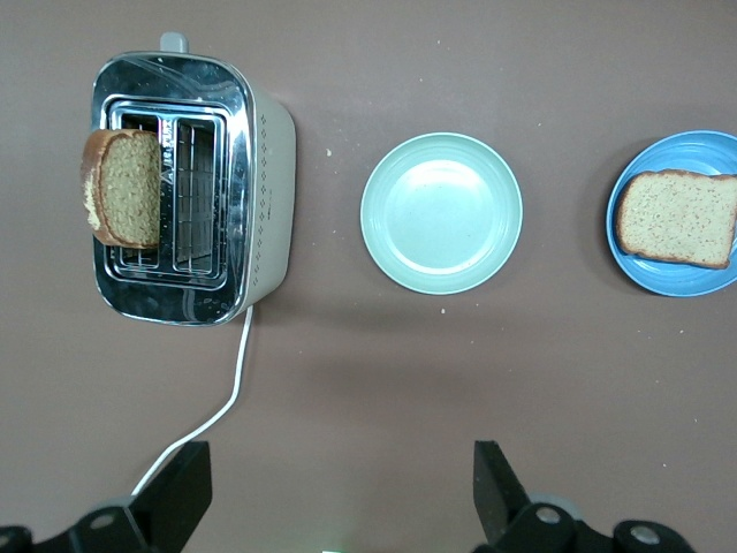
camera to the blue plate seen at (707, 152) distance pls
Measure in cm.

It's about 53.2 cm away.

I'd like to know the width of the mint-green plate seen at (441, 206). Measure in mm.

I'd say 198 mm.

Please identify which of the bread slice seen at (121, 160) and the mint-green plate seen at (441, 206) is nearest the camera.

The bread slice sits closer.

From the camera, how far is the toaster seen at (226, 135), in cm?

Around 39.6 cm.

